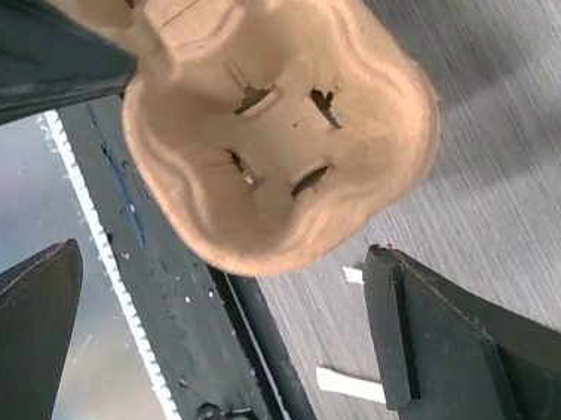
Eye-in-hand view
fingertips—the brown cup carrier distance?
11.1 centimeters
